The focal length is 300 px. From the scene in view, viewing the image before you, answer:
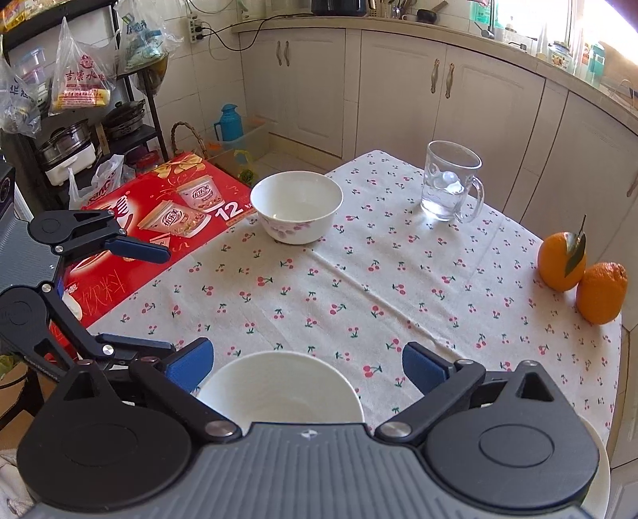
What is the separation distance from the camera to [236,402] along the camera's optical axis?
19.5cm

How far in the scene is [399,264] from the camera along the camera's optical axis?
1.133ft

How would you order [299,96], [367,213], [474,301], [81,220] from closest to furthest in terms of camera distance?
[81,220] < [474,301] < [367,213] < [299,96]

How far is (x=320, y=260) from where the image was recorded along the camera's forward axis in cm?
34.9

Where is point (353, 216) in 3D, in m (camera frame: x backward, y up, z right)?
(-0.403, 0.080, 0.060)

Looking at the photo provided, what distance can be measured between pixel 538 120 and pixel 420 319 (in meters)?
0.944

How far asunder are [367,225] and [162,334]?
0.946 ft

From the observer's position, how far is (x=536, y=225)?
895 millimetres

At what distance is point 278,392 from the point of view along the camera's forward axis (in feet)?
0.660

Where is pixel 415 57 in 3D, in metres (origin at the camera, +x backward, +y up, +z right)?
(-0.850, 0.820, 0.400)

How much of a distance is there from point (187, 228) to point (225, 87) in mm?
1521

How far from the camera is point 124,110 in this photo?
39.67 inches

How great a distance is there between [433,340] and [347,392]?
140mm

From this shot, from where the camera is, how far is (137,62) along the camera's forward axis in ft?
2.478

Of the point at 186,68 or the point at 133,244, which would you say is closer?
the point at 133,244

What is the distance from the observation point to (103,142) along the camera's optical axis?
0.942m

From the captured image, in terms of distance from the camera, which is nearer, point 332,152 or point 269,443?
point 269,443

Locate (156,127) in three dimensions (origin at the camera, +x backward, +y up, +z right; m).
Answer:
(-1.064, 0.644, -0.675)

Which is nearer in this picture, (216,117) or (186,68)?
(186,68)

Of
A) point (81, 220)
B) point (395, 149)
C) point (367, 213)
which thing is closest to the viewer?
point (81, 220)

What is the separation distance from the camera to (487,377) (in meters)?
0.080

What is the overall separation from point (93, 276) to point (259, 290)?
0.935ft

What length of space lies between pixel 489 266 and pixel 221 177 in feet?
1.575
